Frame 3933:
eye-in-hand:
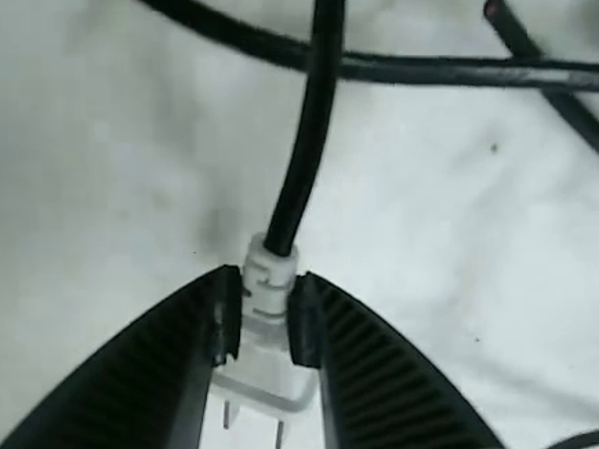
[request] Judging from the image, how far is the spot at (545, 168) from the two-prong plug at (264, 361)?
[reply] approximately 71 mm
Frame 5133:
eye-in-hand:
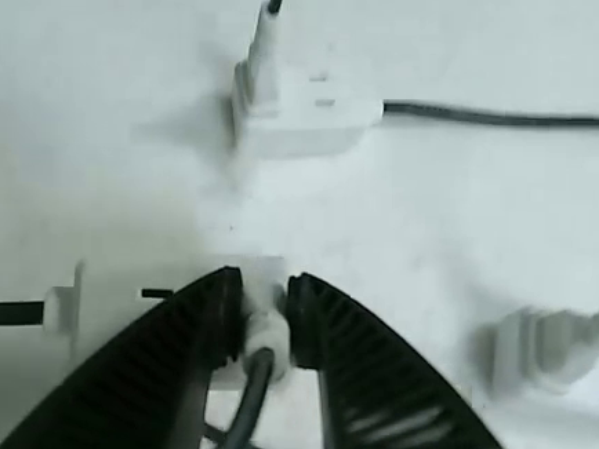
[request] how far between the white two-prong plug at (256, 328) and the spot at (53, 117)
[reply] approximately 140 mm
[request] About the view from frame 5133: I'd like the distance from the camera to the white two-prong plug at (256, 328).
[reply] approximately 123 mm
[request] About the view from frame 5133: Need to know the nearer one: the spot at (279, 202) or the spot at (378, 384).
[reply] the spot at (378, 384)
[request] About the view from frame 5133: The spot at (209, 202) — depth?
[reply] approximately 216 mm
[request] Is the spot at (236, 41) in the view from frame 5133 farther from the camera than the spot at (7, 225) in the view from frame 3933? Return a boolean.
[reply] true
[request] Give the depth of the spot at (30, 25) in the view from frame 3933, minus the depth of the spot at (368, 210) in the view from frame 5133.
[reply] -105 mm
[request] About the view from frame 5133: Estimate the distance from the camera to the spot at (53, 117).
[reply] approximately 222 mm
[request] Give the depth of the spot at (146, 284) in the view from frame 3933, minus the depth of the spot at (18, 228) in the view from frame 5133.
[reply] -52 mm
